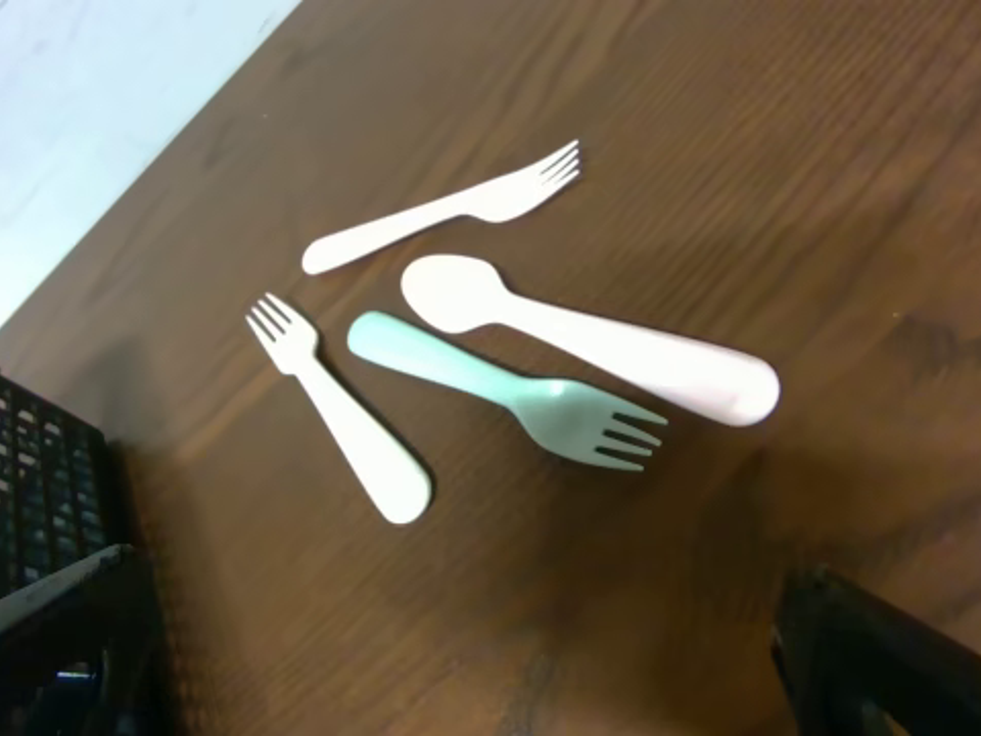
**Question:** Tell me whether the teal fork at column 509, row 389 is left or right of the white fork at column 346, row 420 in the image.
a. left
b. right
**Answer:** b

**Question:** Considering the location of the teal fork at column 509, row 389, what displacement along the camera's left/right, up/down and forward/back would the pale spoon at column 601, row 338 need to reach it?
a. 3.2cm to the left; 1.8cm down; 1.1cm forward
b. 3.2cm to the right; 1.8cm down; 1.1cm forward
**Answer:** a

